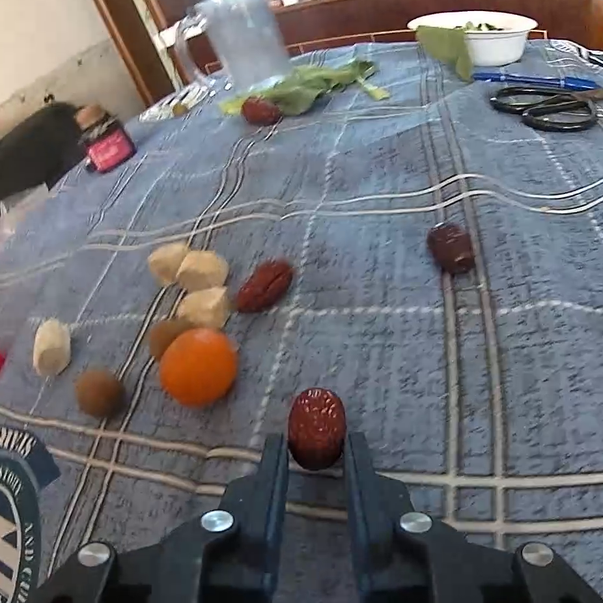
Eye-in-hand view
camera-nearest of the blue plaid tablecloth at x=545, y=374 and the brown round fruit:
blue plaid tablecloth
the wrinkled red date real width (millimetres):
18
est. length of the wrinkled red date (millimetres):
26
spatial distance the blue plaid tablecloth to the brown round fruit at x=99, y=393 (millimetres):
182
